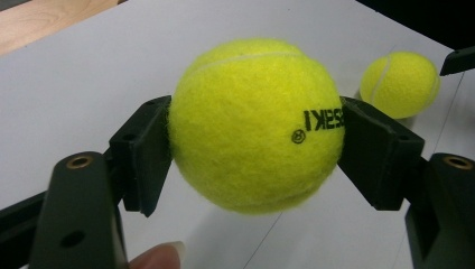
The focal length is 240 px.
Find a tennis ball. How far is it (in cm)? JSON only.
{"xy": [255, 129], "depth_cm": 7.9}
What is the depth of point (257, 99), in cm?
7.9
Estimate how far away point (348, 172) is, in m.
0.098
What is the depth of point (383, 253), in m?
0.195
